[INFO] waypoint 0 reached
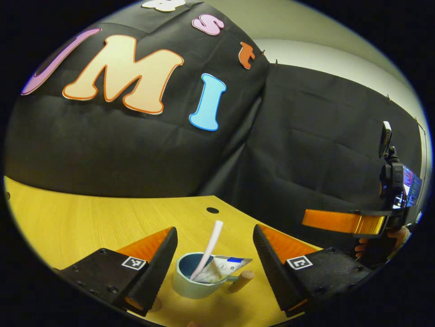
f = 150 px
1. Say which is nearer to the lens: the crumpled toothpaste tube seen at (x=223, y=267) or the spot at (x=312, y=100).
crumpled toothpaste tube seen at (x=223, y=267)
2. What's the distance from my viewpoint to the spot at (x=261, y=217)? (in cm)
76.6
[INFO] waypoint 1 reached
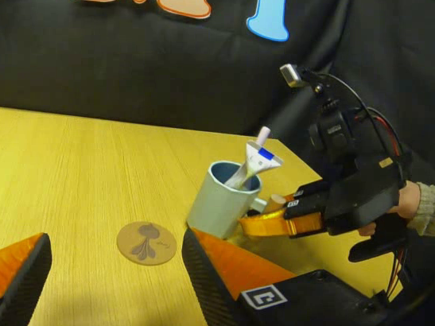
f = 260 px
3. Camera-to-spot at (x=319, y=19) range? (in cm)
70.6
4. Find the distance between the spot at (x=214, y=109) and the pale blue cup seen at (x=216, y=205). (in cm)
44.9
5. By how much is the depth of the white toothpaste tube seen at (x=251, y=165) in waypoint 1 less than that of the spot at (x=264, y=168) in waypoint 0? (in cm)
48.9
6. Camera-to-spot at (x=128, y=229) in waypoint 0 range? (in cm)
26.6
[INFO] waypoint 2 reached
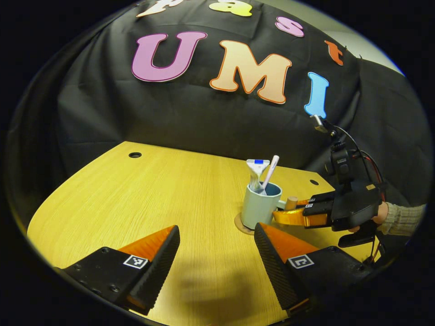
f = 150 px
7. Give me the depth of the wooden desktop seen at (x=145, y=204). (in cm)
30.5
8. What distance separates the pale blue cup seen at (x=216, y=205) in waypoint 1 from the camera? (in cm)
32.4
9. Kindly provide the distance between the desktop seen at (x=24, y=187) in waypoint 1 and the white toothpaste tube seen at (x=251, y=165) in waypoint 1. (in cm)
31.6
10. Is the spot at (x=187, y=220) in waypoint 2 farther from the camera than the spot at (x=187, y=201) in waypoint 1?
no
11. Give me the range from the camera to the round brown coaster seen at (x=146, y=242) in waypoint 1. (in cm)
31.0
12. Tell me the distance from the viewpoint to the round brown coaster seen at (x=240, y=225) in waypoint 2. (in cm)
29.9
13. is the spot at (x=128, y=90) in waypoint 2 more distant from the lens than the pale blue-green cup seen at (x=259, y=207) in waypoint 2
yes
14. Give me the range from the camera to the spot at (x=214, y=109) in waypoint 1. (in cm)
71.1
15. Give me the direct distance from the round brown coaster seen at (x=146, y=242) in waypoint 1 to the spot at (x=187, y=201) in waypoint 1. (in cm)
12.7
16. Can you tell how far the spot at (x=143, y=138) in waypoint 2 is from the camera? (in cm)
61.0
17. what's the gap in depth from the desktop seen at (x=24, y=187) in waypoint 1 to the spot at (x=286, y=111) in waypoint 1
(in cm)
55.4
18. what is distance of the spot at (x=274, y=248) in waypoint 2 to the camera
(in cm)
9.0
